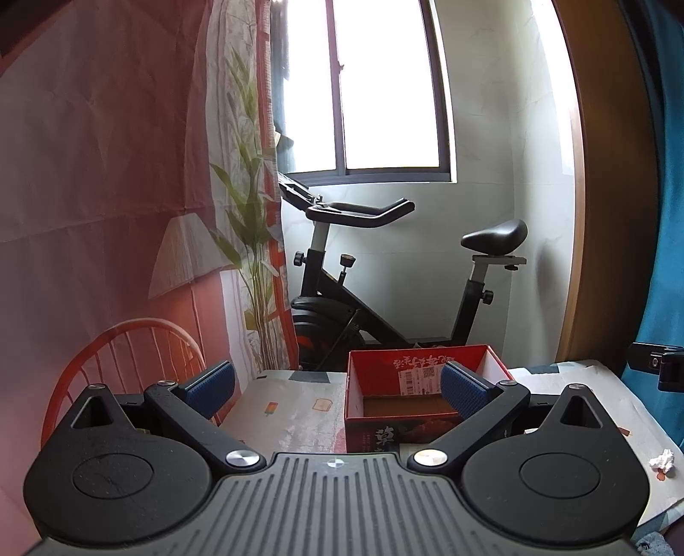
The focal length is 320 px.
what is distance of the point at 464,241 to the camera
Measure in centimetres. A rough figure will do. ~99 cm
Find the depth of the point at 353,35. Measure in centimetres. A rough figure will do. ~114 cm
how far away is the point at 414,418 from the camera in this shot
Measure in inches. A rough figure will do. ~16 in
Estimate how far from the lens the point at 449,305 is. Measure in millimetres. ~1314 mm
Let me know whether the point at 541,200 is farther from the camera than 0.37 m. yes
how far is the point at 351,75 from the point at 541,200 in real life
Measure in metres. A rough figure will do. ~0.97 m
